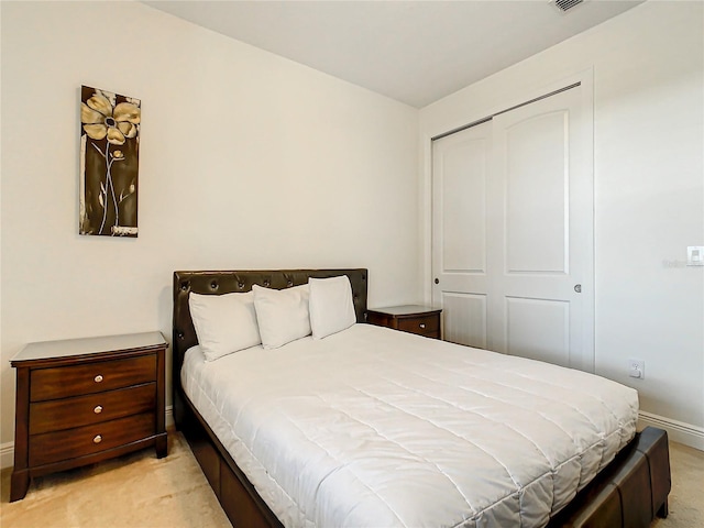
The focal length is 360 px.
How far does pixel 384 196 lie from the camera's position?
3.59 metres

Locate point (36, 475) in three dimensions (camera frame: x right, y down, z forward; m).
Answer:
(-1.44, 0.97, 1.63)

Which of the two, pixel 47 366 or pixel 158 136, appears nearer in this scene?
pixel 47 366

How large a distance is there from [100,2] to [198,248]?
1563 mm

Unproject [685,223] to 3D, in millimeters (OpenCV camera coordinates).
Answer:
(2000, -240, 2145)

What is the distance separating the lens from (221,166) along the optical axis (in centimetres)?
258

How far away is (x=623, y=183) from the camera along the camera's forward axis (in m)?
2.40

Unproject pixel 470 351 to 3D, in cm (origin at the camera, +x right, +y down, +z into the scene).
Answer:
(66, 49, 201)

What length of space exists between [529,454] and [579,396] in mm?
493

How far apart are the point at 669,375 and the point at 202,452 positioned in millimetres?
2746

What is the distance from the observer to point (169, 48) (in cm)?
238

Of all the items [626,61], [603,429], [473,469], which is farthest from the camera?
[626,61]

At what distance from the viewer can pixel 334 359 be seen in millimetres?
1926

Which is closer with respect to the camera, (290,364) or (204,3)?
(290,364)

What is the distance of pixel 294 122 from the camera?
2.95 m

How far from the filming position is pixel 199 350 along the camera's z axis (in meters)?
2.12

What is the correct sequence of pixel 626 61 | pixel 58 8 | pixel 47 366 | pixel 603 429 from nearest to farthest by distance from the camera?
pixel 603 429 < pixel 47 366 < pixel 58 8 < pixel 626 61

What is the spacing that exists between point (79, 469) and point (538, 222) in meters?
3.40

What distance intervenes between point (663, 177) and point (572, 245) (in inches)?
26.3

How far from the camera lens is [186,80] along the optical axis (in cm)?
245

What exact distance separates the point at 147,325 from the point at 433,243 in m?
2.71

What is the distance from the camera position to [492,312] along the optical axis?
3230mm

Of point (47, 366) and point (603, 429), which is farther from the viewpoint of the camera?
point (47, 366)
